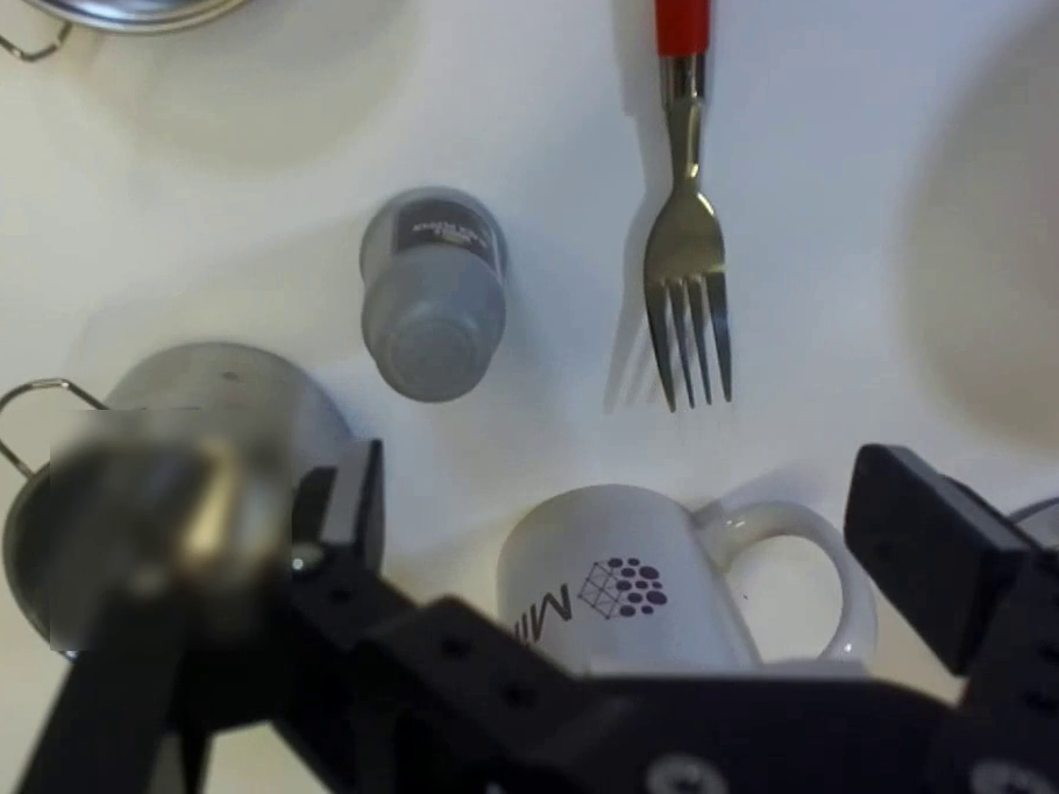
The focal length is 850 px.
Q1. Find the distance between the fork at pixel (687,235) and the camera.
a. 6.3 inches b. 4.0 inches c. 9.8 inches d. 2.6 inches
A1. c

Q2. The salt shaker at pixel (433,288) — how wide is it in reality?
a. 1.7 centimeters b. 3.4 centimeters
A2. b

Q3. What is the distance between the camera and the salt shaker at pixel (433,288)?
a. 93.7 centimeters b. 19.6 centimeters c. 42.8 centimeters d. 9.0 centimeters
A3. b

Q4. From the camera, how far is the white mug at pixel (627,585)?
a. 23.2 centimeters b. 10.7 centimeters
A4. a

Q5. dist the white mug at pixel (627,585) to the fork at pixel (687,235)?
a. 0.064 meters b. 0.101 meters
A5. b

